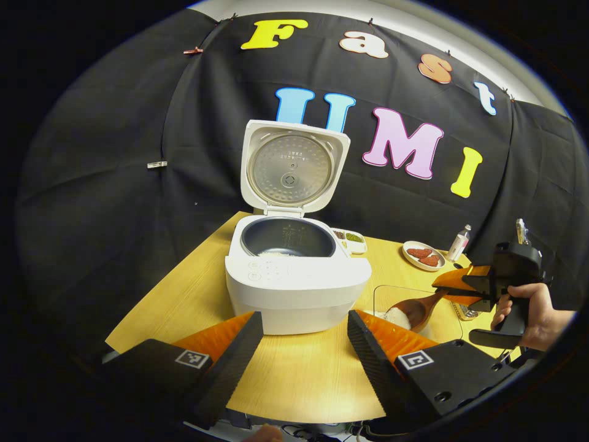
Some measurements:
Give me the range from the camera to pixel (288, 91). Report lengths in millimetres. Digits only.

662

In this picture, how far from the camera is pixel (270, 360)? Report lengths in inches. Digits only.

10.3

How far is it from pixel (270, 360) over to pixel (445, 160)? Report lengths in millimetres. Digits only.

1049

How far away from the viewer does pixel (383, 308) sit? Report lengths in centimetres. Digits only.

41.5

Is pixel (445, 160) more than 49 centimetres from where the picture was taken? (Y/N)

Y

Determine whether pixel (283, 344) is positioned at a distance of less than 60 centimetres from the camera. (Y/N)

Y

